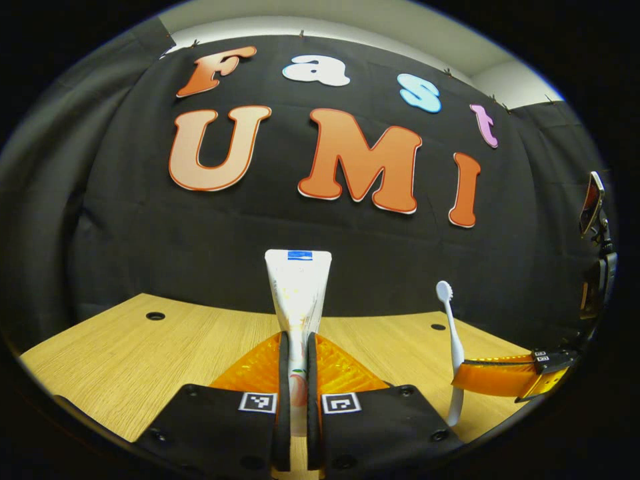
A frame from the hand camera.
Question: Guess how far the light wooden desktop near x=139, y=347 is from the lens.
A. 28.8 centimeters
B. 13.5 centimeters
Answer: A.

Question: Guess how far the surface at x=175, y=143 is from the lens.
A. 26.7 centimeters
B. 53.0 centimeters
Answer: B.

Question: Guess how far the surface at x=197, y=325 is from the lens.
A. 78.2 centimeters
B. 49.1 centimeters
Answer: B.

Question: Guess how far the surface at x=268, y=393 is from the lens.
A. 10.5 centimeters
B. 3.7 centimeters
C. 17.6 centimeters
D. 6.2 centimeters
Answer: D.

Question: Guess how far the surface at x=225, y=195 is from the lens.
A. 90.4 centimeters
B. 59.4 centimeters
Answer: B.

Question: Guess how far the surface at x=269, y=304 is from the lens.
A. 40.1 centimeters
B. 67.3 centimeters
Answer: B.

